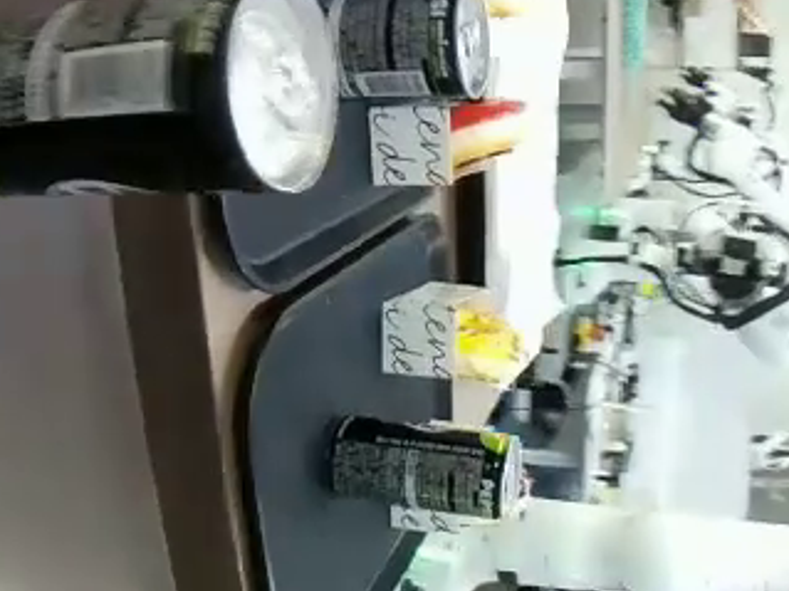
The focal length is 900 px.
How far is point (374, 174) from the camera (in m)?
0.58
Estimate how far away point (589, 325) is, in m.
2.79
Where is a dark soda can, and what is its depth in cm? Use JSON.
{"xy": [424, 466], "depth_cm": 52.1}
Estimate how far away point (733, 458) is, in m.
2.68
